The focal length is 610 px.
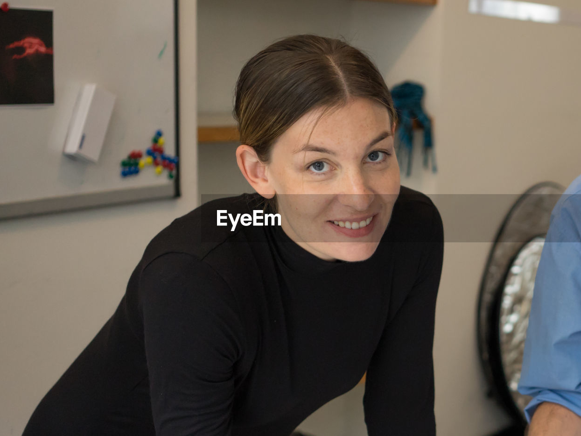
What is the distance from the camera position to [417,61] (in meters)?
1.85

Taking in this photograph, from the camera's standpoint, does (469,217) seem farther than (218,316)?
Yes

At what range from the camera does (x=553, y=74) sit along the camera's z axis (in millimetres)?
2086

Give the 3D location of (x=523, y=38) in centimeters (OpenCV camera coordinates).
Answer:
(75, -58, 197)

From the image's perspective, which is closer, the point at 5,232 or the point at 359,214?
the point at 359,214

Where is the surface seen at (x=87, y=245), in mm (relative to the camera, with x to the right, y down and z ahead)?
(-439, 60, 1322)

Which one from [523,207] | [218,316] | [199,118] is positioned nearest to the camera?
[218,316]

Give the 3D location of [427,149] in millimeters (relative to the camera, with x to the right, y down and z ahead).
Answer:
(415, -207, 1848)

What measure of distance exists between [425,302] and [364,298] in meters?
0.13

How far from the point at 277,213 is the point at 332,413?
4.46 feet

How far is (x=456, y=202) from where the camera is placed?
1922 millimetres

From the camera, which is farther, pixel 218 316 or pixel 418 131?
pixel 418 131

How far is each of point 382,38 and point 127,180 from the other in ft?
3.31

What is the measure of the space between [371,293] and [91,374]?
470 mm

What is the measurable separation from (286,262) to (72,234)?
584 millimetres

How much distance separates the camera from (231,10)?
1.78 metres

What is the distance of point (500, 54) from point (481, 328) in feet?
2.95

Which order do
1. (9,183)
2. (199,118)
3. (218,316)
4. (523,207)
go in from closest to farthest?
1. (218,316)
2. (9,183)
3. (199,118)
4. (523,207)

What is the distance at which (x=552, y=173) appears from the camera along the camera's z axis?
85.3 inches

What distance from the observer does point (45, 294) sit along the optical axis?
1281 mm

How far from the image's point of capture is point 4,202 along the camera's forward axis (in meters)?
1.17

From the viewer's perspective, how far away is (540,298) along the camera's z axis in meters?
0.95

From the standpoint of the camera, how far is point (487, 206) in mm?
2004
